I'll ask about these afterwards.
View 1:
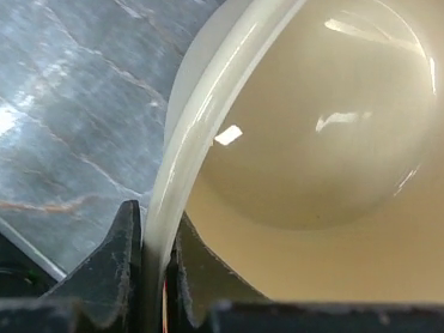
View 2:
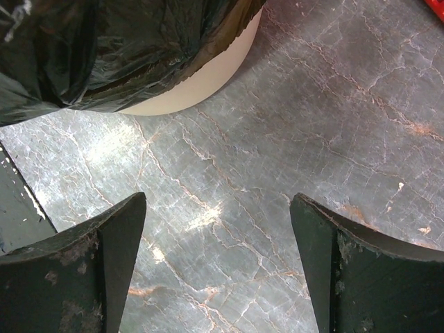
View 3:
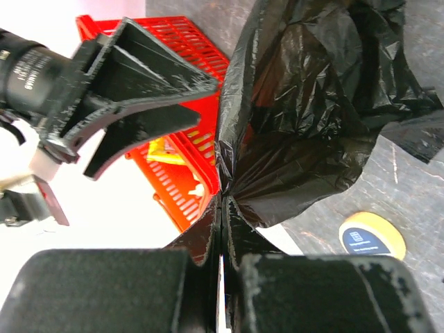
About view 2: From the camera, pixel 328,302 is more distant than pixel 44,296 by 3.5 cm.
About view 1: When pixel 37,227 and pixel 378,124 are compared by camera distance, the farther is pixel 37,227.
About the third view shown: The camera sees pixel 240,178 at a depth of 16.8 cm.
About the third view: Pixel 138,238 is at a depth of 67.2 cm.
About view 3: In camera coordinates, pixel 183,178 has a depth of 71.4 cm.
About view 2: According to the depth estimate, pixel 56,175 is 29.6 cm from the camera.
